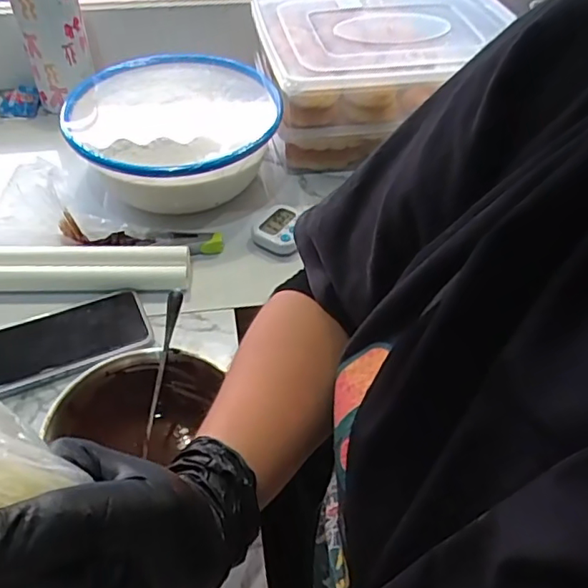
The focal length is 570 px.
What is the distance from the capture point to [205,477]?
237 millimetres

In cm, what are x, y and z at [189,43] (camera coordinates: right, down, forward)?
(-16.9, -40.6, 90.7)

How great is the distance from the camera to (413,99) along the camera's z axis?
71.4 centimetres

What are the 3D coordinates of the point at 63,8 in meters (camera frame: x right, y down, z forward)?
(-0.303, -0.376, 0.728)

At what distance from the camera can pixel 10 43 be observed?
848 mm

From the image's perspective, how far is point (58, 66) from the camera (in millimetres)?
774

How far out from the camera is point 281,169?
0.76 m

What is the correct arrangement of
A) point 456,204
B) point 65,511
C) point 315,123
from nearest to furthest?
point 65,511
point 456,204
point 315,123

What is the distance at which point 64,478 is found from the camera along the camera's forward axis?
0.17 metres

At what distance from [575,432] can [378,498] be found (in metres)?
0.09

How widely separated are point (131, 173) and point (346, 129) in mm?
272

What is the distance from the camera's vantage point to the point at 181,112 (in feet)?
2.84

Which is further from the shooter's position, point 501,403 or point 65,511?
point 501,403

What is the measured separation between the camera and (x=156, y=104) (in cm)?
80.1

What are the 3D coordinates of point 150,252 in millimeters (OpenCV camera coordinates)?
(-154, -45, 600)

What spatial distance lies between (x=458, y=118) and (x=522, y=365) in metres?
0.12

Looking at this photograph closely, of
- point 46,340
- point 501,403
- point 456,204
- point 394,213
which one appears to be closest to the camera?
point 501,403

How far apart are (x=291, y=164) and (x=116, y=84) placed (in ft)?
0.82

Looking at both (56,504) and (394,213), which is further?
(394,213)

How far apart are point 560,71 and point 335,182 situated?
20.77 inches

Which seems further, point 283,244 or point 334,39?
point 334,39

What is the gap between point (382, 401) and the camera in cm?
24.0

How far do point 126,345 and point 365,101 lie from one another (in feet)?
1.32
